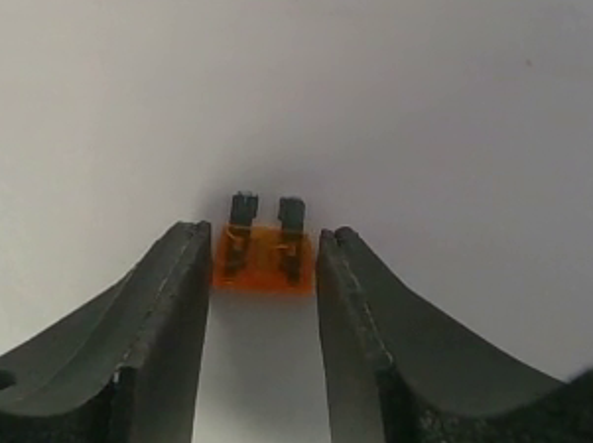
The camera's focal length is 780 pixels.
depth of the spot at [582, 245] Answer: Around 15.7 cm
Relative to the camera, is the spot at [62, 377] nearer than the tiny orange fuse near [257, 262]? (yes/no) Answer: Yes
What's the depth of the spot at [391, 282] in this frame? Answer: Around 11.1 cm
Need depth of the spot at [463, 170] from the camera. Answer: Around 15.3 cm
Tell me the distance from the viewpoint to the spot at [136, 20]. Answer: Around 14.5 cm
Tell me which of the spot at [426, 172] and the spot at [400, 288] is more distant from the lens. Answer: The spot at [426, 172]
